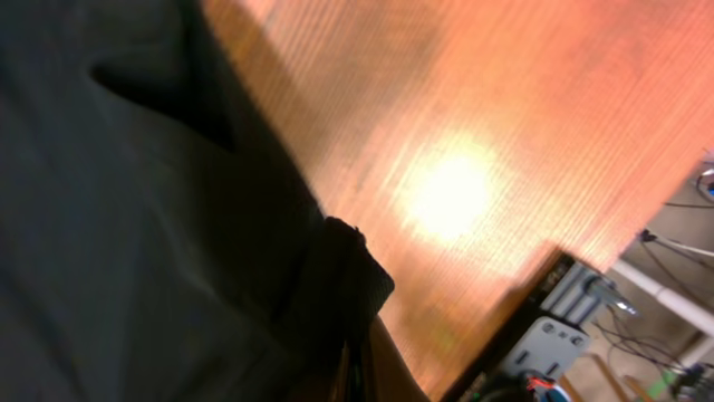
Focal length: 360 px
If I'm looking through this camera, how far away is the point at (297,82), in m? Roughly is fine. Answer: 0.23 m
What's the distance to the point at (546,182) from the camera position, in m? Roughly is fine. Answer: 0.29 m
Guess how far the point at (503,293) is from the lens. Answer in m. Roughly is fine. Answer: 0.32 m
